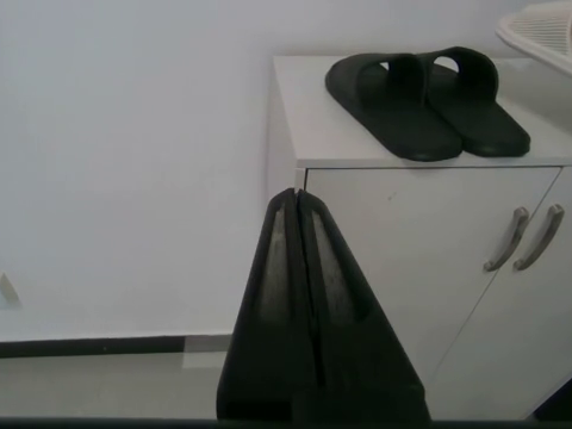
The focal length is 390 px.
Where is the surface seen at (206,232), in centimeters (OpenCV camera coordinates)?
(-13.8, 3.1, 66.3)

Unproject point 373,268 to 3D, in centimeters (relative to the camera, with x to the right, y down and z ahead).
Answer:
(8.6, 5.4, 39.1)

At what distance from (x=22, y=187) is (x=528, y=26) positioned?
0.658 meters

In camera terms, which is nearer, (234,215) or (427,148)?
(427,148)

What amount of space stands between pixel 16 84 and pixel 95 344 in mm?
572

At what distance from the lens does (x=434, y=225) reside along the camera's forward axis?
363 millimetres

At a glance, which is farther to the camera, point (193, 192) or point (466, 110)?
point (193, 192)

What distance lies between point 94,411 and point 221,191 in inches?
20.80

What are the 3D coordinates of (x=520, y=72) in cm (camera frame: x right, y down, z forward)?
(29.6, -18.1, 50.8)

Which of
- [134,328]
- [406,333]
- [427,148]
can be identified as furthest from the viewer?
[134,328]

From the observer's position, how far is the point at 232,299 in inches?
30.41

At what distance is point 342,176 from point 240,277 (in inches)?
18.28

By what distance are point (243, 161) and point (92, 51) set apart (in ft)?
0.798

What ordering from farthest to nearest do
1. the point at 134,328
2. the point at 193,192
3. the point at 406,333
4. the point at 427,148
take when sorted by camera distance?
the point at 134,328, the point at 193,192, the point at 406,333, the point at 427,148

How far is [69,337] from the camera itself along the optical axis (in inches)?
31.60

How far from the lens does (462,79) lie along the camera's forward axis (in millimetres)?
405

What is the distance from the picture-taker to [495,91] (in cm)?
38.3

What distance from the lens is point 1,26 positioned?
1.415ft

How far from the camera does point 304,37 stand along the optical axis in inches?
19.49

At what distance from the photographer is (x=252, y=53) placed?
494mm

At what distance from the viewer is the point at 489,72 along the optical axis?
0.383 meters

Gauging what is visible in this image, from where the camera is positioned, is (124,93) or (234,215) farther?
(234,215)

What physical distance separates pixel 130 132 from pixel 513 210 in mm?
472
